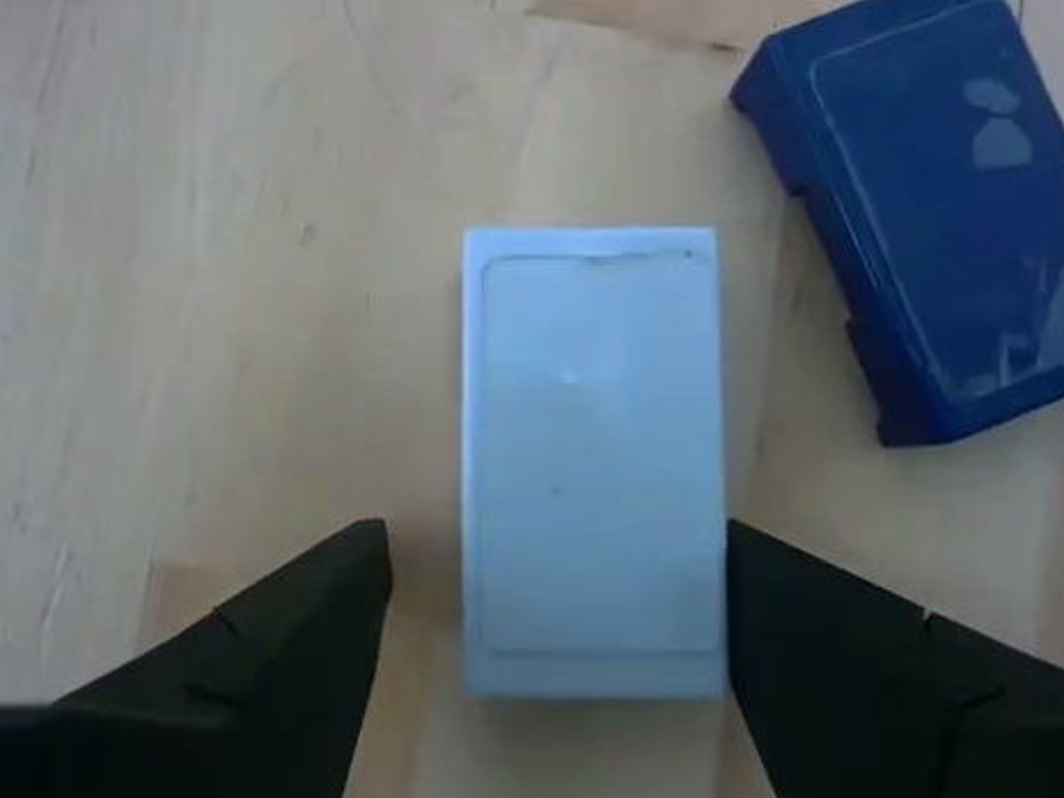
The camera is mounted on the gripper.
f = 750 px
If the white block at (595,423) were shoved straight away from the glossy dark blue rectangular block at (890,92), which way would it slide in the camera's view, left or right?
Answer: left
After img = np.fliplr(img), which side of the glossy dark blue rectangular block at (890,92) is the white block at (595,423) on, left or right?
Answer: right
